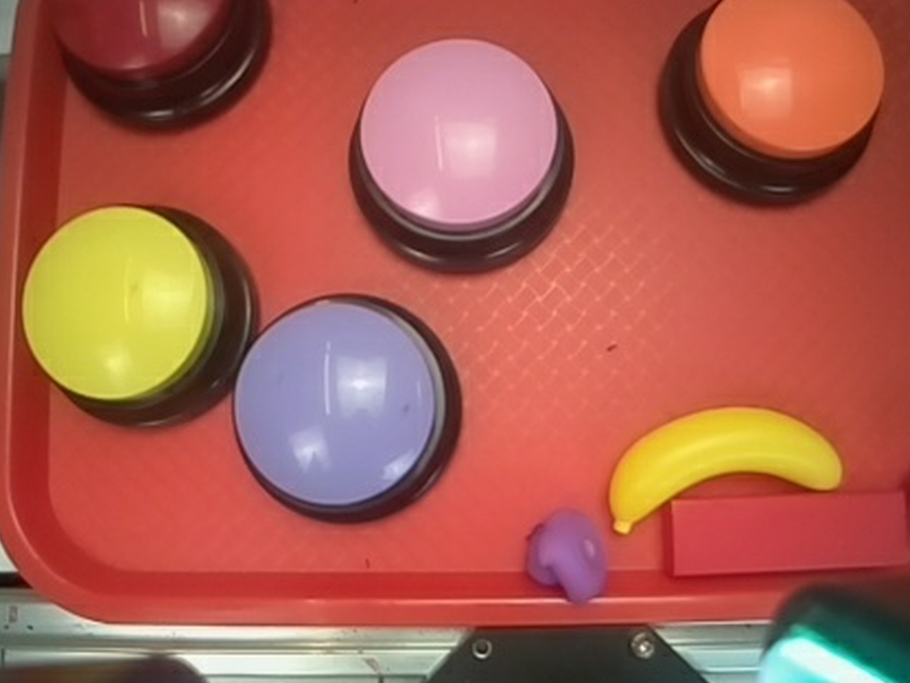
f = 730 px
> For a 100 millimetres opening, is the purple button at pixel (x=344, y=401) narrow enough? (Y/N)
Y
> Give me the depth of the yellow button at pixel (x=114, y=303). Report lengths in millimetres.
241
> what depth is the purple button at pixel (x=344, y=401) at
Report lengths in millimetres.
239
